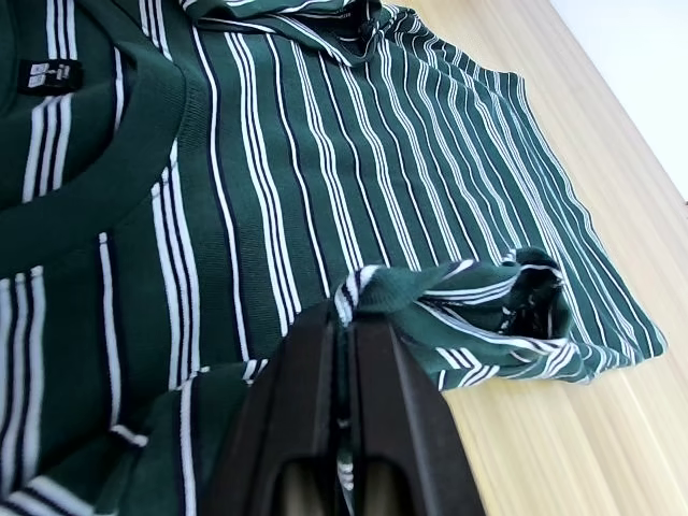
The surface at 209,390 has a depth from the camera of 0.09 m.
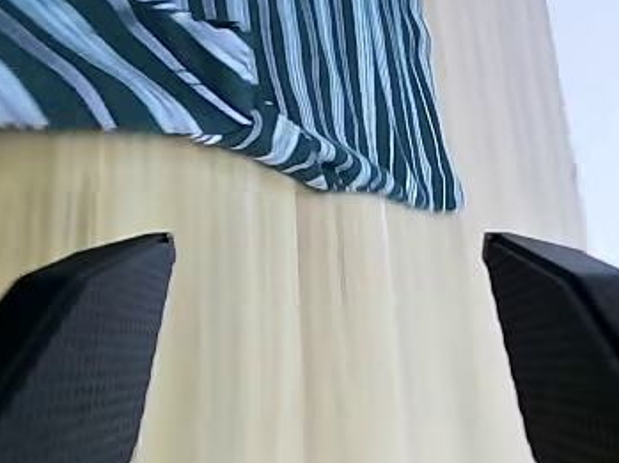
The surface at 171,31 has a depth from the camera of 0.20 m.
